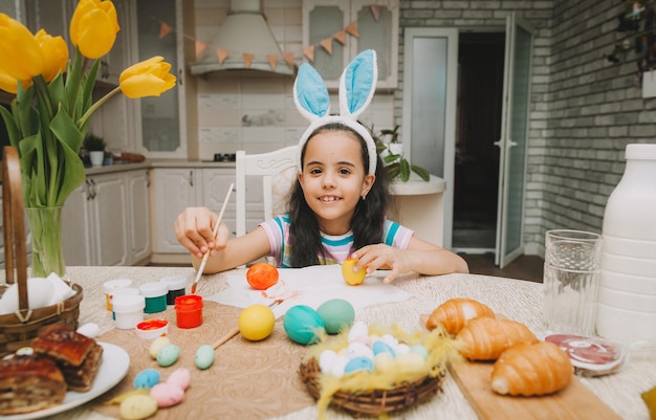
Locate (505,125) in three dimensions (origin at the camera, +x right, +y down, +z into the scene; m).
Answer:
(1.50, -0.72, 4.03)

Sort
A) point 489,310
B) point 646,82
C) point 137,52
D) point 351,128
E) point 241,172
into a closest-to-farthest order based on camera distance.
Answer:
point 489,310
point 351,128
point 241,172
point 646,82
point 137,52

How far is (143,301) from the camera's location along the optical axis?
779 mm

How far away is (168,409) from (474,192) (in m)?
8.00

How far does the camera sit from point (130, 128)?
4352 mm

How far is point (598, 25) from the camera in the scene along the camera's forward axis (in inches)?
145

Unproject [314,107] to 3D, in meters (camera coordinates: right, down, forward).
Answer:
(-0.03, -0.27, 1.23)

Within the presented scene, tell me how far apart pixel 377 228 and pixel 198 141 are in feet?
11.7

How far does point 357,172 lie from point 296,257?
1.02 ft

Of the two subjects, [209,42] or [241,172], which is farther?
[209,42]

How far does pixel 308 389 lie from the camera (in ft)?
1.87

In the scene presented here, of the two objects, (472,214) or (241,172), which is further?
(472,214)

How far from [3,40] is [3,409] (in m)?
0.48

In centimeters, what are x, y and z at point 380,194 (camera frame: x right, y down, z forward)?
(17, -5, 151)

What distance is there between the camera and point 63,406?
500 millimetres

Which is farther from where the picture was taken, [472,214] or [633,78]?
[472,214]

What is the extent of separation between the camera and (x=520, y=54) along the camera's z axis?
13.6ft

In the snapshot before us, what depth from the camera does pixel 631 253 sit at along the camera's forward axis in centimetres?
66

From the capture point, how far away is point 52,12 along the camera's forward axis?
10.2 ft

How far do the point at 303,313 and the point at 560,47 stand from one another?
453 cm

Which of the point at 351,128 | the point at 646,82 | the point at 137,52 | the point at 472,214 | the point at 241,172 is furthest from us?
the point at 472,214

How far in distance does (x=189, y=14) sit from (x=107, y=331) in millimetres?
4226

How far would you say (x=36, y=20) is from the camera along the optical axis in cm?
295
